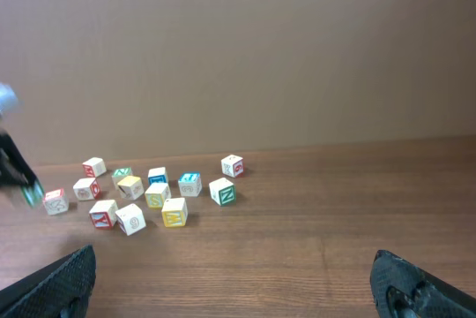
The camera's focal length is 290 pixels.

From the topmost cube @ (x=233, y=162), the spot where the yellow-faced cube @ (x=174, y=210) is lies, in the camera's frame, 83 millimetres left, 66 millimetres down and 117 millimetres back.
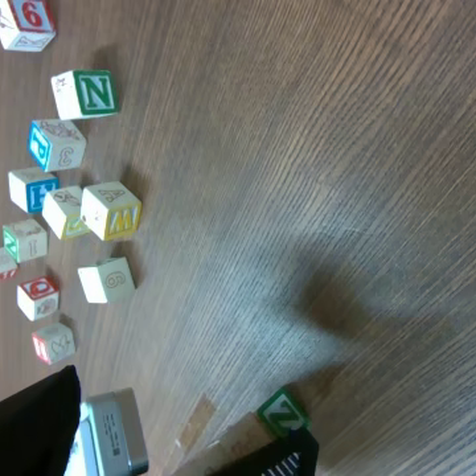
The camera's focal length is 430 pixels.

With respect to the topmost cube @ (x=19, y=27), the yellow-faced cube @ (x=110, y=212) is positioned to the right in the frame.
